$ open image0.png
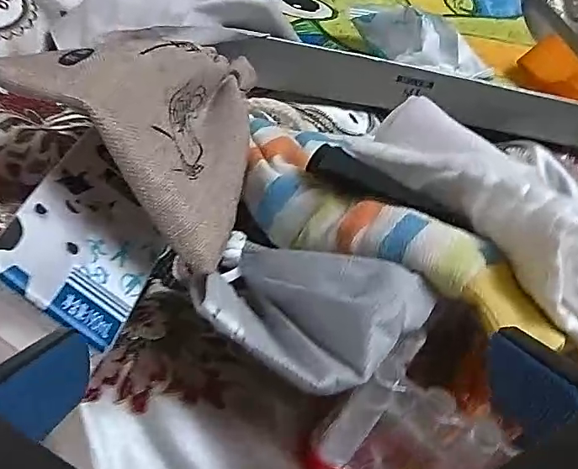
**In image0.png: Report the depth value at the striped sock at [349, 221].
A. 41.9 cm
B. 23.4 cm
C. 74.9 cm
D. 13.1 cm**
B

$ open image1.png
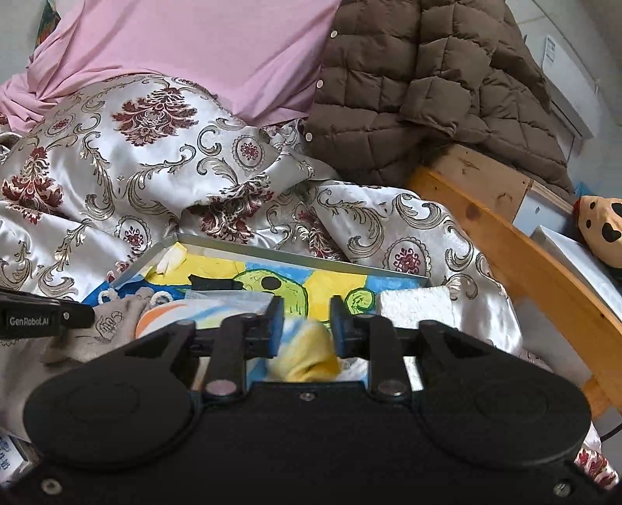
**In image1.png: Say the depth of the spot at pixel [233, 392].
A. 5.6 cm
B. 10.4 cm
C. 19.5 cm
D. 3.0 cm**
A

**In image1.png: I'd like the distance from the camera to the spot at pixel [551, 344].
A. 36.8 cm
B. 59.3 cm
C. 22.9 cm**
C

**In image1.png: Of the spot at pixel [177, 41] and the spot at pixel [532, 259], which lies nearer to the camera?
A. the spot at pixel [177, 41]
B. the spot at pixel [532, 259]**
B

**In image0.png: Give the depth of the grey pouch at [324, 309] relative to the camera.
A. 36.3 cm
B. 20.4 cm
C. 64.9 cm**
B

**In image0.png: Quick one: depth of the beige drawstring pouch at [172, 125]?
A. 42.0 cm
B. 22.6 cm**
B

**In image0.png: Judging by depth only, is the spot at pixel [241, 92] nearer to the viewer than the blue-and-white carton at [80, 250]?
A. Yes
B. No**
B

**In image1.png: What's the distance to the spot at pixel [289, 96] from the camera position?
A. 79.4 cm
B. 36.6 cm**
A

